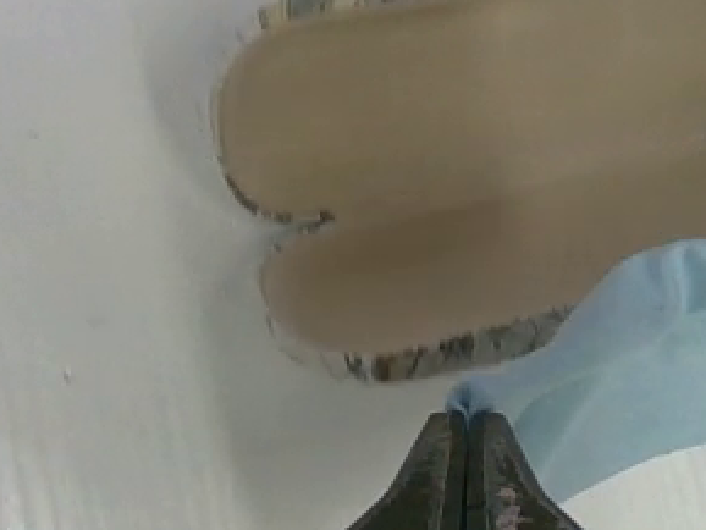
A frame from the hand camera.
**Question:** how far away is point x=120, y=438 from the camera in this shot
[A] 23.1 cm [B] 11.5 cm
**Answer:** [A] 23.1 cm

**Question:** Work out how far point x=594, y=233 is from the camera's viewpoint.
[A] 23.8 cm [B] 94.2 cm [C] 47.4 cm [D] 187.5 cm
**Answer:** [A] 23.8 cm

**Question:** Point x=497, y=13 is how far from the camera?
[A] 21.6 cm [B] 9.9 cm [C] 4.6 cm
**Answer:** [A] 21.6 cm

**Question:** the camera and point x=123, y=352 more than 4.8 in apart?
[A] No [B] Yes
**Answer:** [B] Yes

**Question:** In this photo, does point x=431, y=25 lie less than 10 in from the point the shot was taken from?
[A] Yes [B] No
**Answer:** [A] Yes

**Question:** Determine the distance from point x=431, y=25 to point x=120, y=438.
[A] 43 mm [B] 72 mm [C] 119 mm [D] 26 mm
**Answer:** [C] 119 mm

